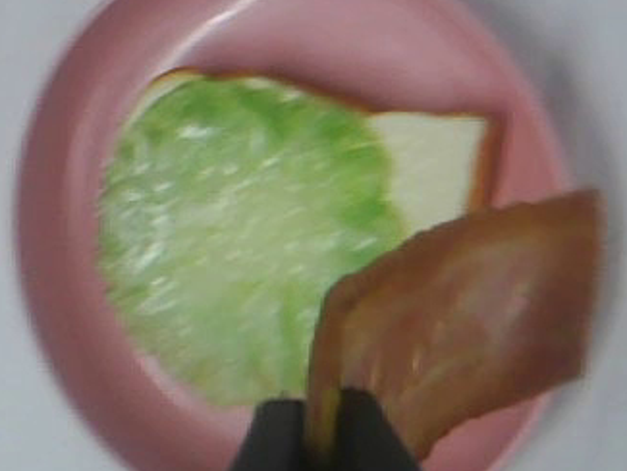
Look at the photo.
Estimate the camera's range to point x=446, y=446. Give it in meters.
0.325
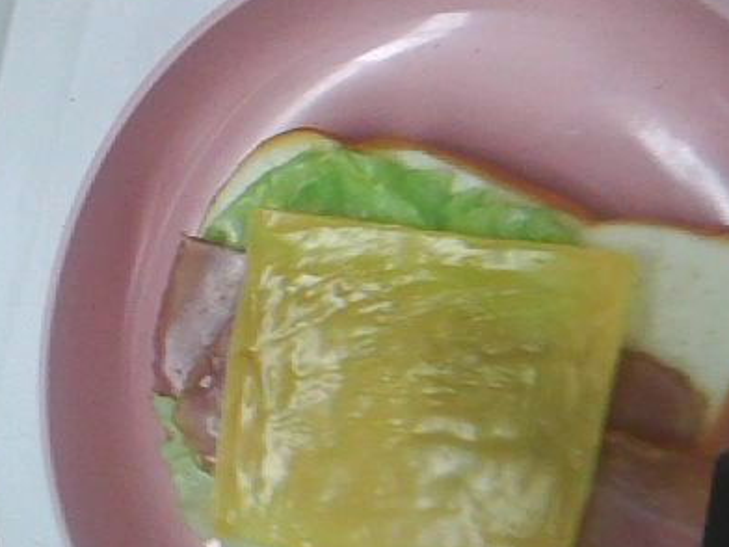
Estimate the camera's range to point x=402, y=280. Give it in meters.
0.200
